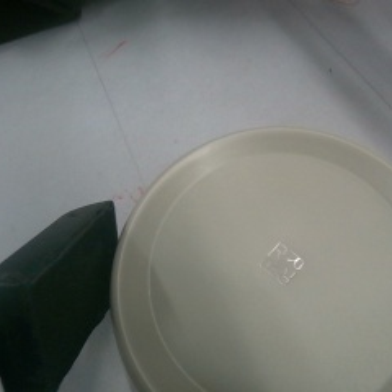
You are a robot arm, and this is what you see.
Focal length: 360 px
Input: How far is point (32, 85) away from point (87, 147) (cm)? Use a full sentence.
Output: Taking depth into account, point (32, 85) and point (87, 147) are 4.3 cm apart.
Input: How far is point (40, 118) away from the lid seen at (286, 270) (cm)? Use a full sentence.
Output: Taking depth into account, point (40, 118) and the lid seen at (286, 270) are 11.0 cm apart.
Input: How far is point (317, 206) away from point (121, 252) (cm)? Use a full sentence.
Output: Taking depth into account, point (317, 206) and point (121, 252) are 4.8 cm apart.
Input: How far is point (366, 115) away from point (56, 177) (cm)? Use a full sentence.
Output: Taking depth into account, point (366, 115) and point (56, 177) are 11.0 cm apart.
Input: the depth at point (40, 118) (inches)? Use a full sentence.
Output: In this image, the depth of point (40, 118) is roughly 5.6 in.
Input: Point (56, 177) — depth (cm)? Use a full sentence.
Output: Looking through the camera, point (56, 177) is about 12.7 cm away.
